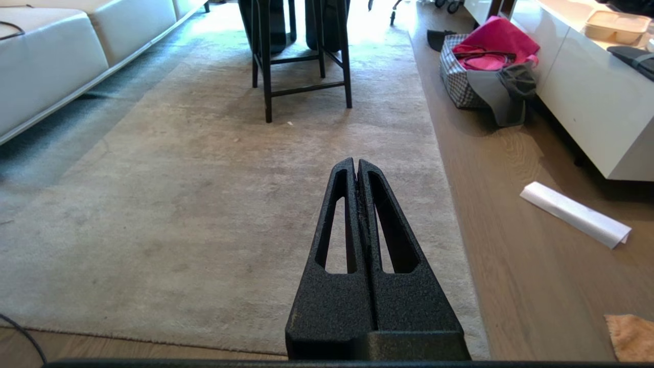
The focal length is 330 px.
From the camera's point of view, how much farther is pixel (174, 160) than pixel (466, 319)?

~1.5 feet.

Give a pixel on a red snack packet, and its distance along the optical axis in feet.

There isn't a red snack packet in this view.

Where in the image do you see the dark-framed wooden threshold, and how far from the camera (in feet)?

I can't answer that: there isn't a dark-framed wooden threshold in the photo.

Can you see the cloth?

Yes.

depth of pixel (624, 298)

~2.8 feet.

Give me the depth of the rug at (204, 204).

~3.6 feet.

